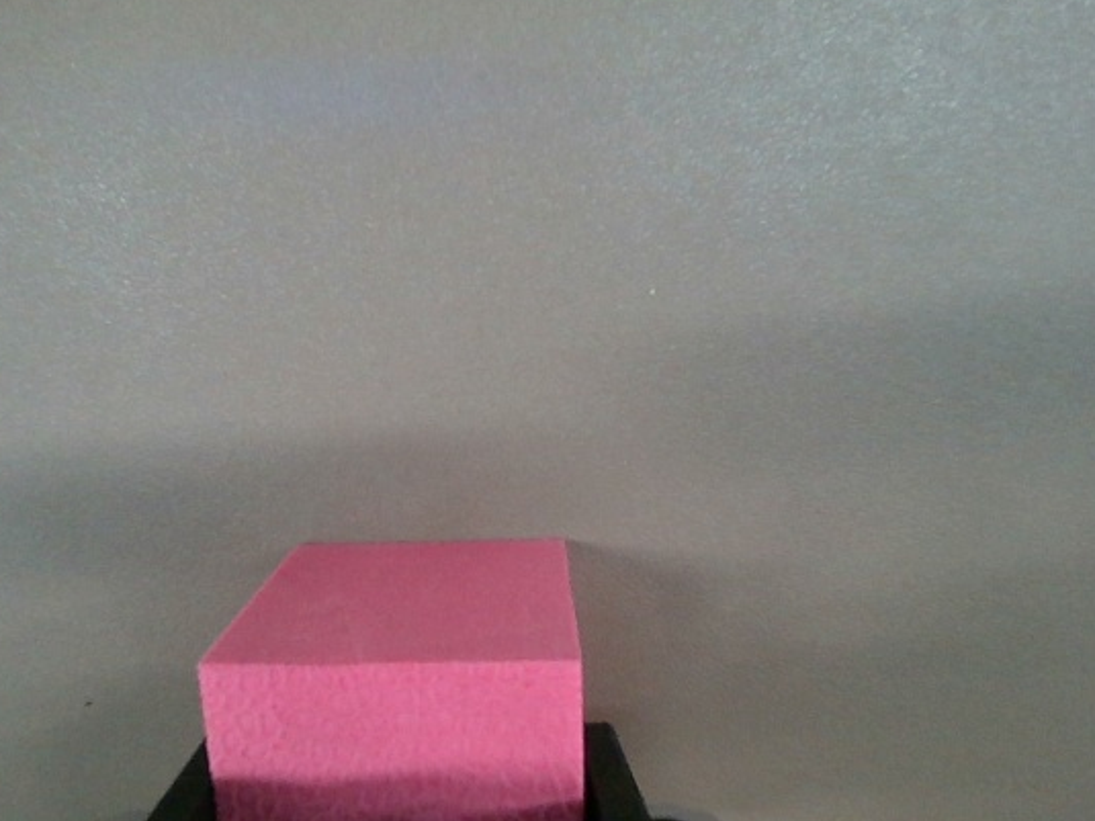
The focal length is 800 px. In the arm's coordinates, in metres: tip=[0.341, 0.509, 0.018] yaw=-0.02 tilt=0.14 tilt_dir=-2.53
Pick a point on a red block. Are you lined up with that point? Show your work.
Red block: pixel (396, 779)
Where the gripper would land: (413, 752)
Offset right in the picture ≈ 0.004 m
Offset up in the picture ≈ 0.017 m (measured in the arm's xy plane; from this camera angle, the point appears below the landing spot)
Picture right, in the arm's axes = (cos(yaw), sin(yaw)) = (cos(-0.02), sin(-0.02)) = (1.000, -0.020)
Picture up, in the arm's axes = (-sin(yaw), cos(yaw)) = (0.020, 1.000)
Move = offset right × picture right + offset up × picture up = 0.004 × (1.000, -0.020) + 0.017 × (0.020, 1.000) = (0.004, 0.017) m
Goal = tip + move = (0.341, 0.509) + (0.004, 0.017) = (0.345, 0.526) m
Length of the move = √(0.004² + 0.017²) = 0.017 m
Lined up (within 0.02 m)? 0.017 < 0.02, so yes
